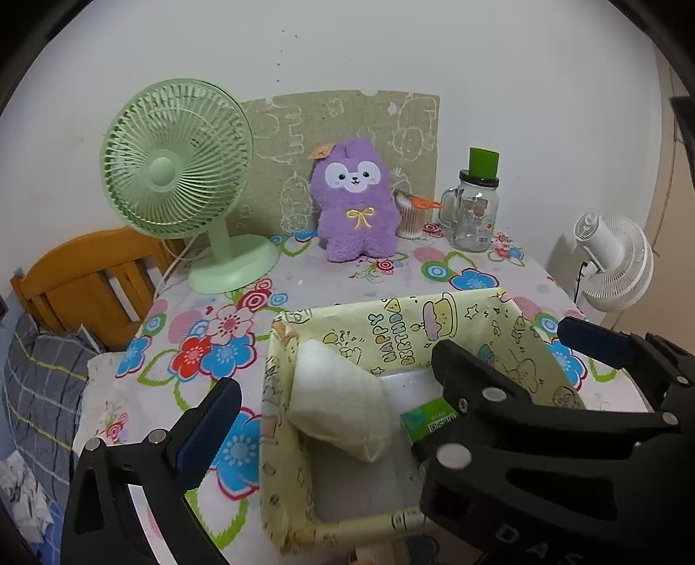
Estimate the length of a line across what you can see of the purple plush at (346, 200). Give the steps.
True span ≈ 12.8 cm
Endpoints: (317, 206), (393, 193)
Apparent span = sqrt((393 - 317)^2 + (206 - 193)^2) = 77 px
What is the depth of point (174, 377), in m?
0.262
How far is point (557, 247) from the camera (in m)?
0.638
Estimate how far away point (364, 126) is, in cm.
41.7
